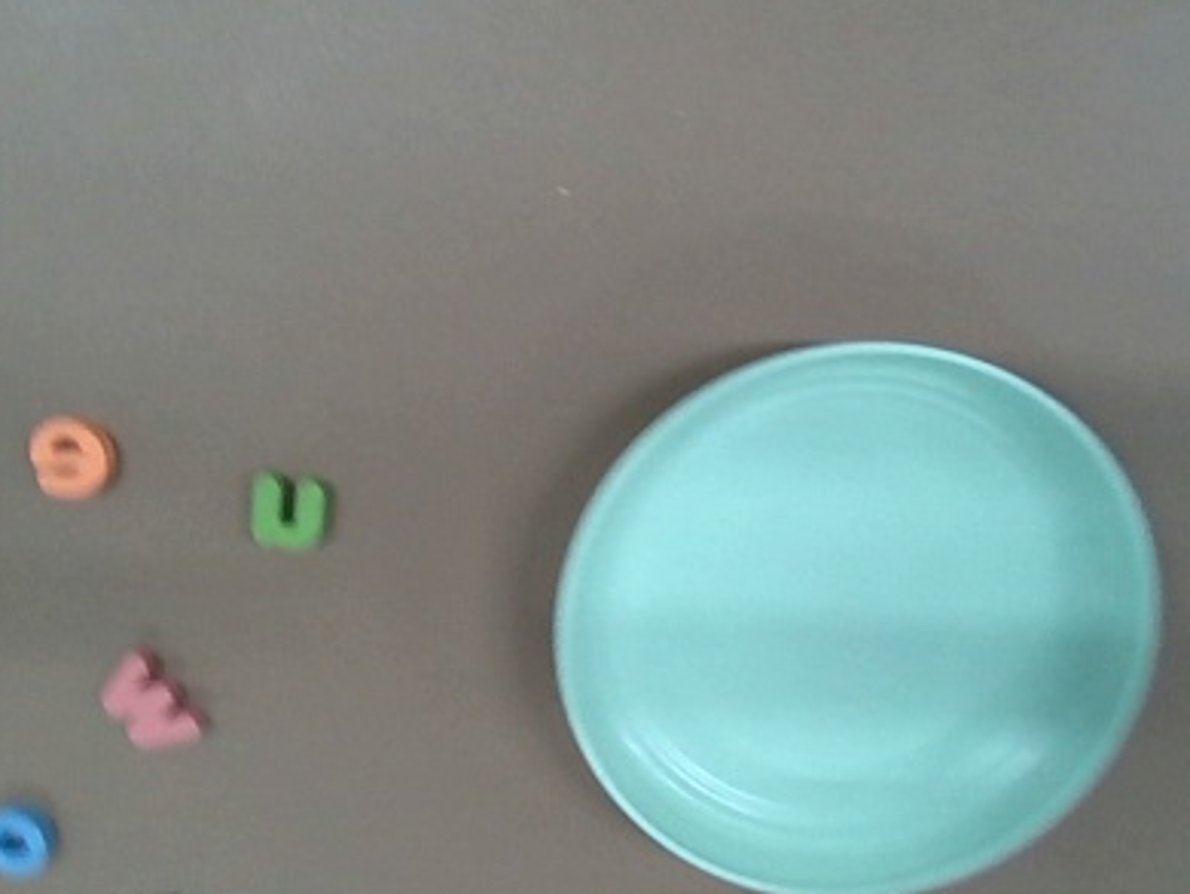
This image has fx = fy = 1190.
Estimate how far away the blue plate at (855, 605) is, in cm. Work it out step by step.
Actual size ≈ 19.9 cm
Edges: (556, 620), (1157, 620)
Size in pixels = 1157 - 556 = 601 px
Distance = focal length * actual size / size in pixels = 1190 * 19.9 / 601 = 39.4 cm
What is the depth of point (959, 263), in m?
0.382
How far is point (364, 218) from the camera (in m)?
0.377
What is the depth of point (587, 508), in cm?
40.4
